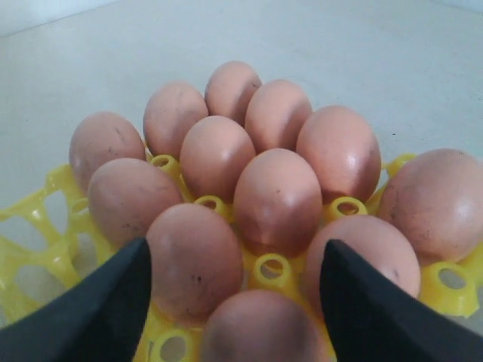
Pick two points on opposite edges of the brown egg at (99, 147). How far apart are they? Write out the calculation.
Physical size ≈ 4.1 cm
Opposite edges: (70, 164), (134, 127)
Apparent size = √((134 - 70)² + (164 - 127)²) = 74 px
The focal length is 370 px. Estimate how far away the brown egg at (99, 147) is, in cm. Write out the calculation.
Distance = focal length · physical size / apparent size = 370 · 4.1 / 74 = 20.5 cm
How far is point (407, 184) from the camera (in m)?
0.157
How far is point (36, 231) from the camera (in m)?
0.249
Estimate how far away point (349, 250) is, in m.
0.108
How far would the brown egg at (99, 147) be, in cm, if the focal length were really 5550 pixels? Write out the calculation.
Distance = focal length · physical size / apparent size = 5550 · 4.1 / 74 = 307.5 cm
